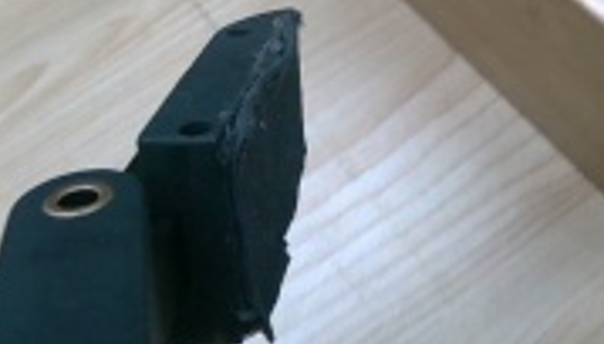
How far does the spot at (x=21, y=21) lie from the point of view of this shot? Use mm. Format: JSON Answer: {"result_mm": 321}
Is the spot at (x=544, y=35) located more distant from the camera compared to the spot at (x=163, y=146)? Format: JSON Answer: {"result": true}
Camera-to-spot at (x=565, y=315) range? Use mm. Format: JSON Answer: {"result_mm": 208}
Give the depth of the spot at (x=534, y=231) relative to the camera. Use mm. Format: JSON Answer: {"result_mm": 223}
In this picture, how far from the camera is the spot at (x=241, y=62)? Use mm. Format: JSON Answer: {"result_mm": 96}
